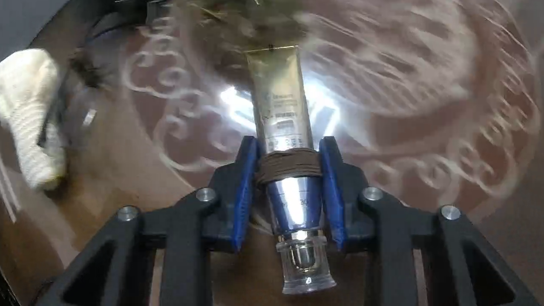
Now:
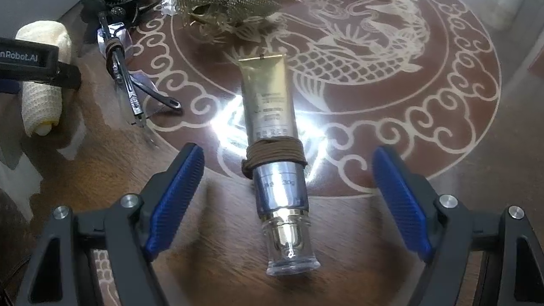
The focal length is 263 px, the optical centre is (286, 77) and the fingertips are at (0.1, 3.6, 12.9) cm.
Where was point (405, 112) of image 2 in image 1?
[449, 146]
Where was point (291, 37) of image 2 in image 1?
[324, 47]
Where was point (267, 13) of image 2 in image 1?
[294, 11]
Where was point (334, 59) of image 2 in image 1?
[375, 78]
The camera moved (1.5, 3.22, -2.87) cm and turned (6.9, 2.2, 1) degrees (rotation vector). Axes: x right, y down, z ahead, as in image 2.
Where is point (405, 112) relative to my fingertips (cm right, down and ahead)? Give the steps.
In image 1: (449, 146)
Lens distortion: too large to triangulate
Depth by eye ~ 15.5 cm
Right of the camera ~ 7.6 cm
Down from the camera ~ 2.3 cm
From the fingertips = (right, down, depth) - fingertips = (7.6, 2.3, 15.5) - (0.1, 3.6, 12.9) = (7.5, -1.3, 2.6) cm
If I closed now, would that point be between the fingertips? no
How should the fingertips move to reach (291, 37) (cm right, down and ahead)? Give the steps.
In image 1: (324, 47)
Lens distortion: small
With the camera's turn undone = (324, 47) rotated by (-6.9, -2.2, -1) degrees = (313, 78)
Disparity in y = 78 - 37 = 41 px
Pixels from centre = 78 - 77 = 1 px
Depth = (focal length * move down - pixels from centre * move ahead) / disparity = (263 * 3.22 - 1 * (-2.87)) / 41 = (846.86 - (-2.87)) / 41 = 849.73 / 41 = 20.7 cm
Right of the camera = (x - centre x) * depth / focal length = (291 - 286) * 20.7 / 263 = 0.4 cm
Down from the camera = (y - centre y) * depth / focal length = (37 - 77) * 20.7 / 263 = -3.1 cm
From the fingertips = (right, down, depth) - fingertips = (0.4, -3.1, 20.7) - (0.1, 3.6, 12.9) = (0.3, -6.7, 7.8) cm
If I closed now, would that point be between the fingertips? no
